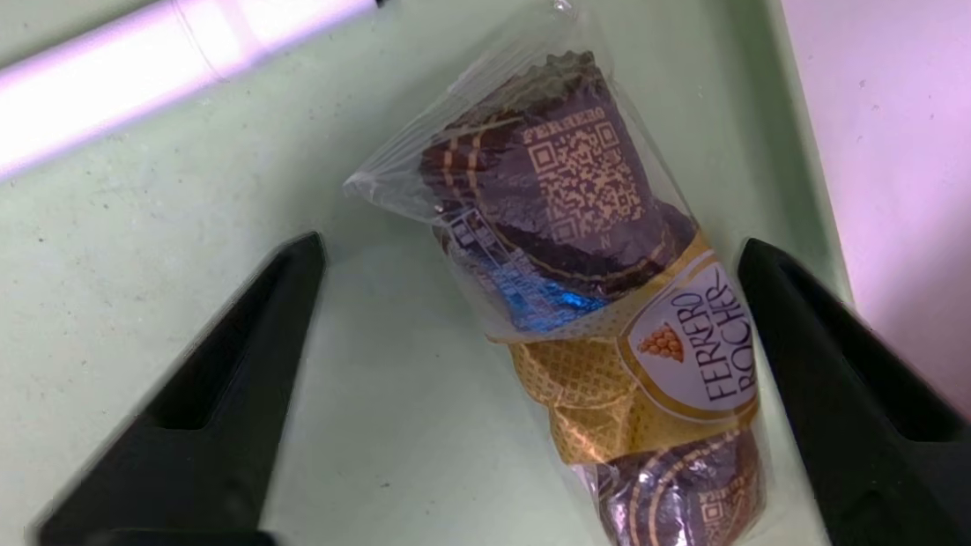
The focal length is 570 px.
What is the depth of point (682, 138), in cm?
12.7
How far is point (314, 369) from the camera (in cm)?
13.5
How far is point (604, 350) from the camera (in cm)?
10.5
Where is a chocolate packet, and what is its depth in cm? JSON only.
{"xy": [524, 165], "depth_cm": 9.7}
